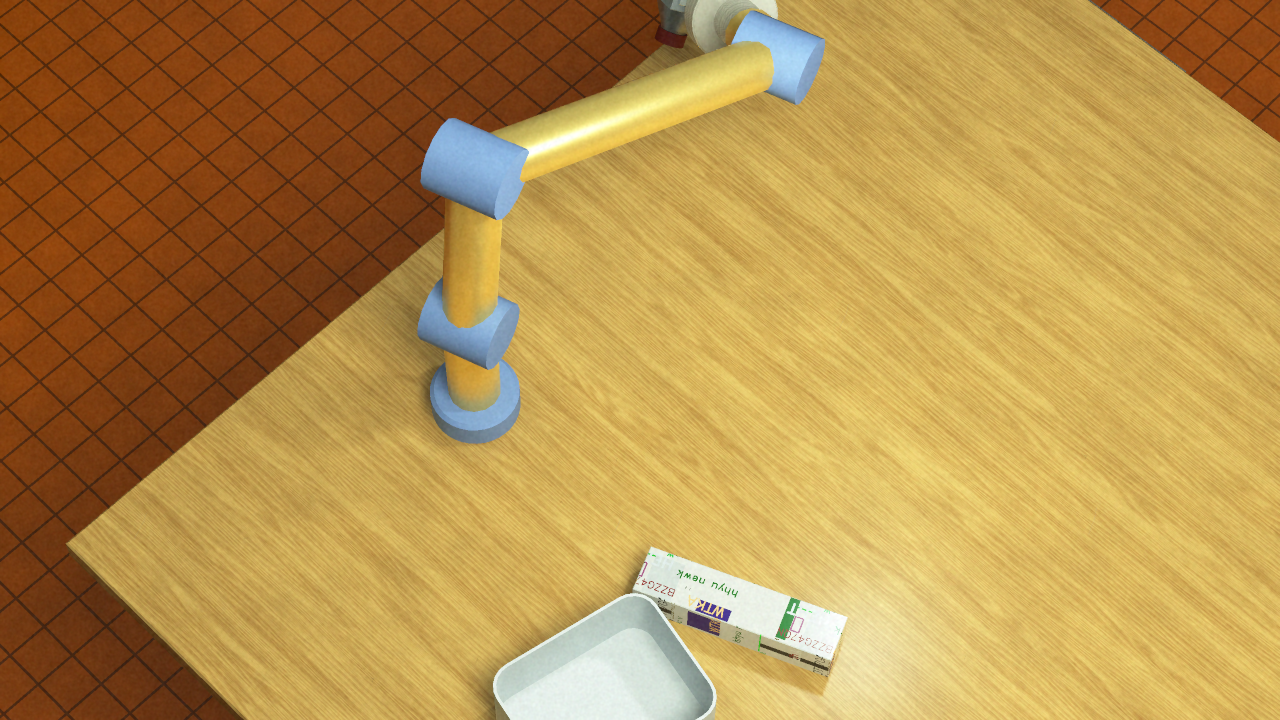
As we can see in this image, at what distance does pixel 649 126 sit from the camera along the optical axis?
237.6 cm

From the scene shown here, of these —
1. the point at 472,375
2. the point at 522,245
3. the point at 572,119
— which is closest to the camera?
the point at 572,119

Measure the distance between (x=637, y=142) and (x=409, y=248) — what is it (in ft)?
3.275

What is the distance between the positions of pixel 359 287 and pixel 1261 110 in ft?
4.180

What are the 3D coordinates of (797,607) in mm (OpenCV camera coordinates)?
(141, 222, 2469)

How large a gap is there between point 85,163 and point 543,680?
61.41 inches

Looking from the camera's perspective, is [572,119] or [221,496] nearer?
[572,119]

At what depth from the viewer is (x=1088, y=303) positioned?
105.15 inches

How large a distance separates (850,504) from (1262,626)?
0.391 meters

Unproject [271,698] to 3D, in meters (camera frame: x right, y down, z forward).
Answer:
(-0.330, 0.303, 2.463)

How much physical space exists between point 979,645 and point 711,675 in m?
0.246

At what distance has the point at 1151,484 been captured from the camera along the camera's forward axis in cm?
257.6

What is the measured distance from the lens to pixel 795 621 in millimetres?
2462

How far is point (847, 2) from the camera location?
2.843 meters

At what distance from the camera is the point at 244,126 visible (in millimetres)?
3796

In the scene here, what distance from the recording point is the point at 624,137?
2362 mm

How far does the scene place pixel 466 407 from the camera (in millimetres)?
2562

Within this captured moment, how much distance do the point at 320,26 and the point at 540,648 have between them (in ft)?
5.496

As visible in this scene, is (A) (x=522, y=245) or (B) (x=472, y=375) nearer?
(B) (x=472, y=375)

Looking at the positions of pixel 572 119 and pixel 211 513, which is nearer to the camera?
pixel 572 119

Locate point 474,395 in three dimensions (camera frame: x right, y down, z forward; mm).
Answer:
(-153, 33, 2539)

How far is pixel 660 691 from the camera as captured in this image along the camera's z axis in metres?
2.467

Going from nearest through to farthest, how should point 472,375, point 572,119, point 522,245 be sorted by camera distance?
point 572,119 < point 472,375 < point 522,245
